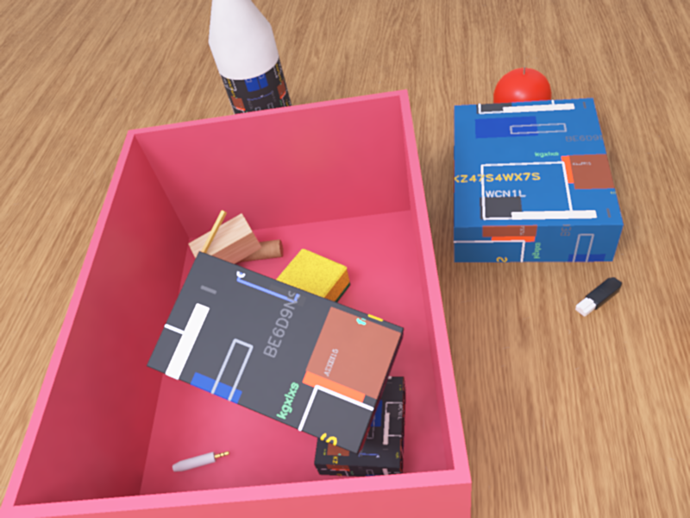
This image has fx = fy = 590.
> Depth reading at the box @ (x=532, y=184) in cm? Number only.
64.5
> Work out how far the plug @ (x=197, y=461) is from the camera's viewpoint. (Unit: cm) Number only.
55.1
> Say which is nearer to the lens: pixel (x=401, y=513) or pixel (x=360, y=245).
pixel (x=401, y=513)
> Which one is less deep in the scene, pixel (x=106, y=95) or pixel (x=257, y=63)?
pixel (x=257, y=63)
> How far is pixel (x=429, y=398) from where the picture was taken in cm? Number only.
56.5
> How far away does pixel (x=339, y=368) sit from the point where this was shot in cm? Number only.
44.6
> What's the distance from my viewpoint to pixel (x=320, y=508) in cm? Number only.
37.5
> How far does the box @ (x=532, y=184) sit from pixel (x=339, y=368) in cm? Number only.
33.2
